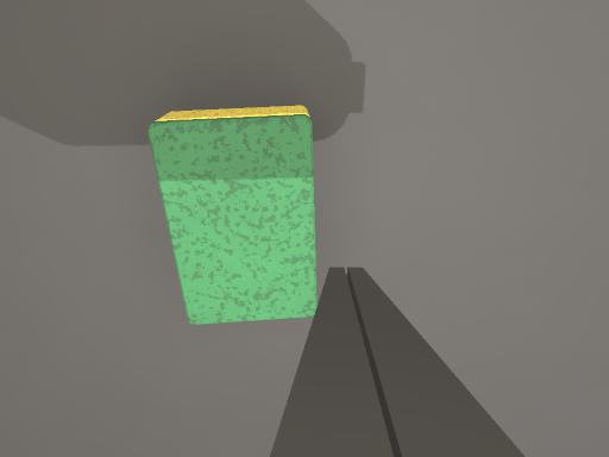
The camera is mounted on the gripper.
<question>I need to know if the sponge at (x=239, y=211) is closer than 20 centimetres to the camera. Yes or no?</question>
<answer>Yes.</answer>
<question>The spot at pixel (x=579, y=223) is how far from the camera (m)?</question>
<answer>0.207</answer>
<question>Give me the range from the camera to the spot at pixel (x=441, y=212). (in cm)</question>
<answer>19.9</answer>
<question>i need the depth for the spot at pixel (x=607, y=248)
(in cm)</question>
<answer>21.5</answer>
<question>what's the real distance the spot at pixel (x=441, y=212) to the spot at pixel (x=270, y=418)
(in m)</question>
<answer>0.176</answer>
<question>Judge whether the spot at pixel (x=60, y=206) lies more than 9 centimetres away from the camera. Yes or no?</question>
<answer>Yes.</answer>
